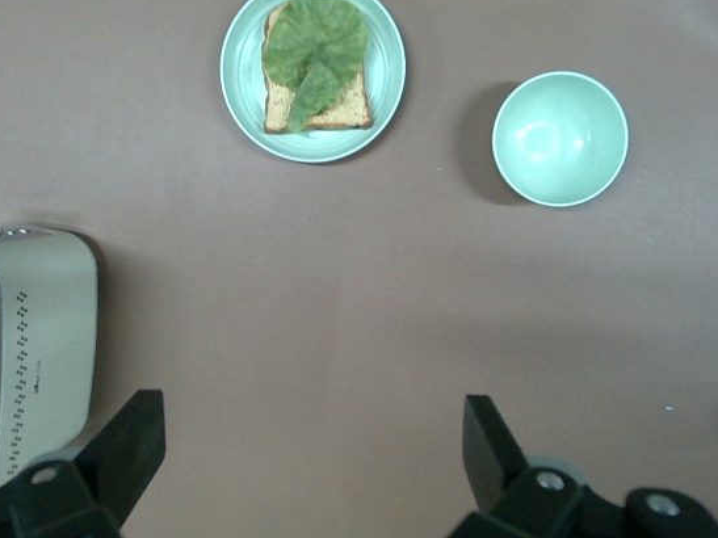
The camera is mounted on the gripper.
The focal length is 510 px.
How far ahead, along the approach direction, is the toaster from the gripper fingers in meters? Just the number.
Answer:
0.265
